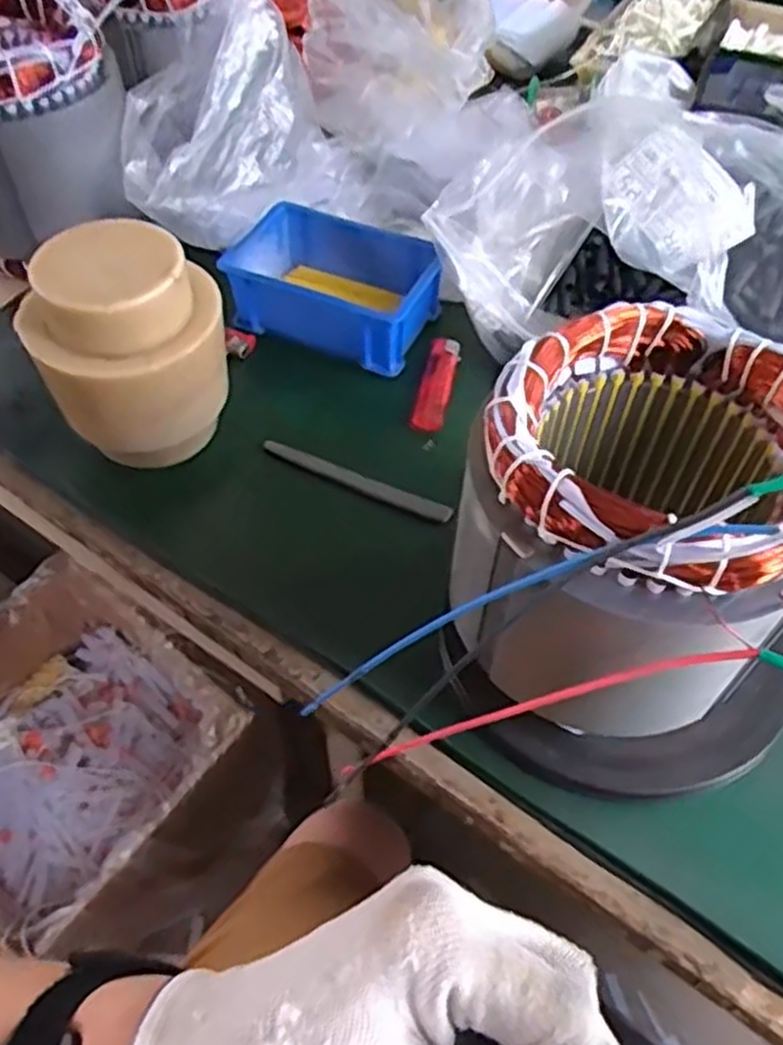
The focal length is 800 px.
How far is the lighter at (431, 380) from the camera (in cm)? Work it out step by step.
Opposite edges: (449, 338), (424, 433)
Actual span ≈ 7.0 cm
Span in pixels = sqrt((449 - 424)^2 + (433 - 338)^2) = 98 px
Distance = focal length * actual span / span in pixels = 800 * 7.0 / 98 = 57.1 cm
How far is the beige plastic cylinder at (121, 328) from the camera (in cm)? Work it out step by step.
Opposite edges: (127, 218), (127, 467)
Actual span ≈ 15.5 cm
Span in pixels = 467 - 218 = 249 px
Distance = focal length * actual span / span in pixels = 800 * 15.5 / 249 = 49.8 cm
